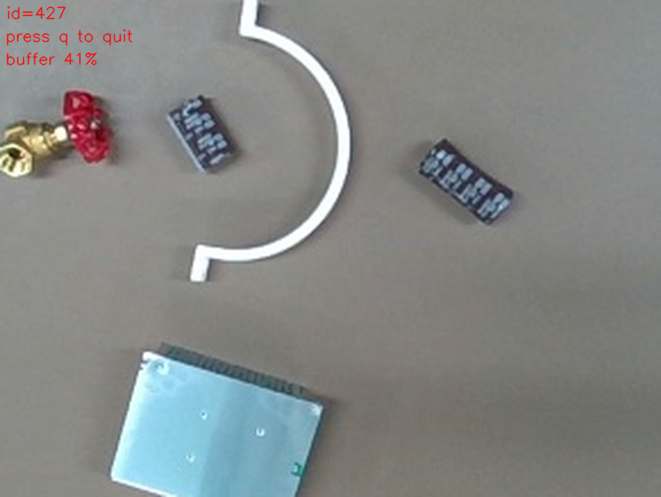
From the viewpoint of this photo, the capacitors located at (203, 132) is 60.0 cm away.
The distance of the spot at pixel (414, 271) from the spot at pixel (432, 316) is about 3.6 cm.
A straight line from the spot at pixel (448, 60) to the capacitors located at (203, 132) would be 17.8 cm long.
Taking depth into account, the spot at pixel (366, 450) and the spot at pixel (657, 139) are 30.2 cm apart.
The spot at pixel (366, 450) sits 65.3 cm from the camera.
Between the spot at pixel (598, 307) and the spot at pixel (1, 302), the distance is 43.5 cm.
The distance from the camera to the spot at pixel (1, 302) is 63.3 cm.
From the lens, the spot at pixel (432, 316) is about 64.3 cm away.
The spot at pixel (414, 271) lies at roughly 63.9 cm from the camera.
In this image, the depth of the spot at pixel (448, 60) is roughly 62.3 cm.
